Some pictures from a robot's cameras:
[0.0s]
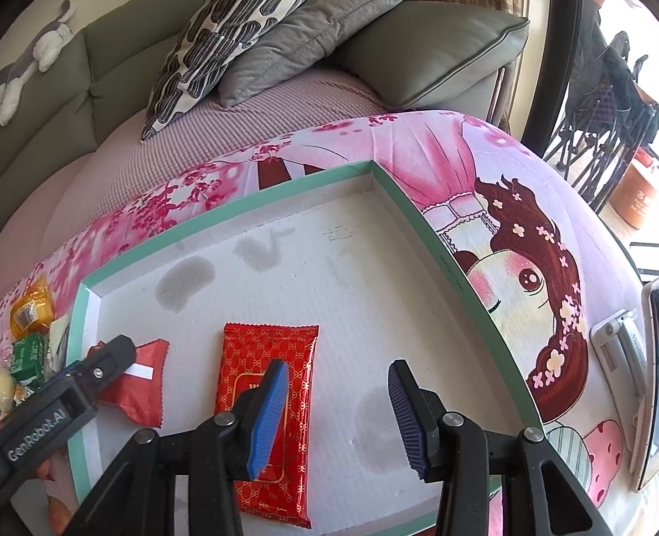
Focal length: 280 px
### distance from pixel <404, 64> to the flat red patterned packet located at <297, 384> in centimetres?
approximately 42.3 cm

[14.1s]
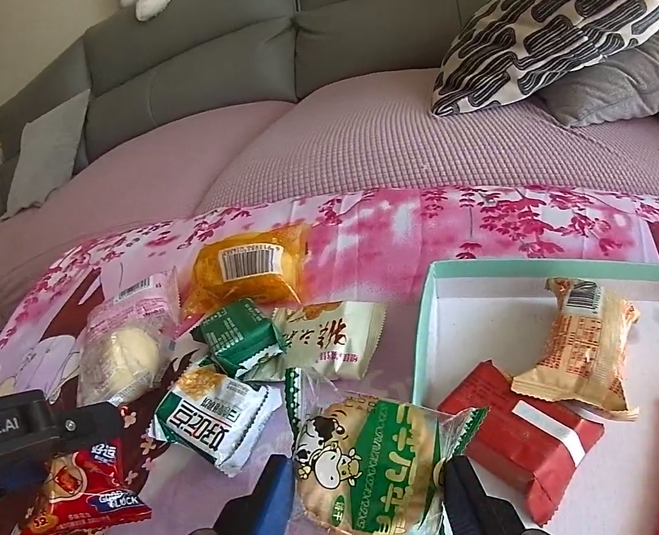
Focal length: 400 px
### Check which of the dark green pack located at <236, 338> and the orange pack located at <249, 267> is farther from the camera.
the orange pack

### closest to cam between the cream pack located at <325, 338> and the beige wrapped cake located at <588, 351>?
the beige wrapped cake

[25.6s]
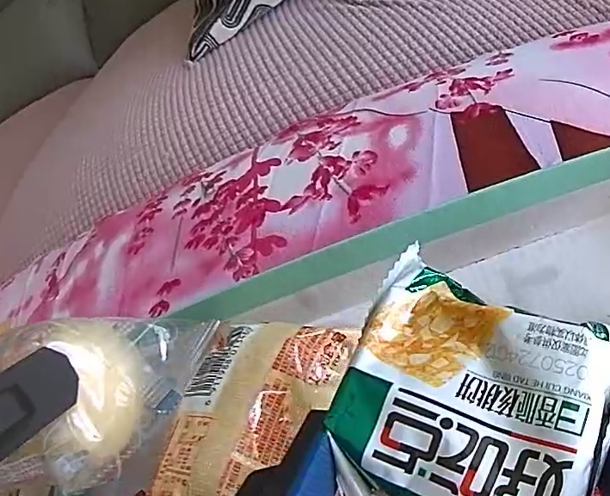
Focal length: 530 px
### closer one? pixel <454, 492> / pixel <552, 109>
pixel <454, 492>

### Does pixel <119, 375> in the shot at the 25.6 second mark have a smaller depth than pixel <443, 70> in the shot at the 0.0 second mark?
yes

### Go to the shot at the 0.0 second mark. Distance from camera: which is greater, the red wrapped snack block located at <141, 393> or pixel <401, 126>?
pixel <401, 126>

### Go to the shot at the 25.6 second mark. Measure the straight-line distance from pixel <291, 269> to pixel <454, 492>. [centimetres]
approximately 12.2 cm

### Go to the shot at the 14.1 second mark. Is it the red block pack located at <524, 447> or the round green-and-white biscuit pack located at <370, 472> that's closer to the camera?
the round green-and-white biscuit pack

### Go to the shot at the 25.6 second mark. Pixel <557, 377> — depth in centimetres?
approximately 9.4 cm

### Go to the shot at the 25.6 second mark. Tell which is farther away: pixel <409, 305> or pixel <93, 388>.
pixel <93, 388>

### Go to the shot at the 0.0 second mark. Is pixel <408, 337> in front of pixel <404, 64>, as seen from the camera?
yes

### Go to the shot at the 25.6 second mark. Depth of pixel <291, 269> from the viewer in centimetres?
approximately 20.3 cm

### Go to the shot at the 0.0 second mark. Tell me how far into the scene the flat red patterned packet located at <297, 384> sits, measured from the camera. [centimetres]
approximately 13.8 cm

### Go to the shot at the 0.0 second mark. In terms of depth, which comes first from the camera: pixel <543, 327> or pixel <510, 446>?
pixel <510, 446>

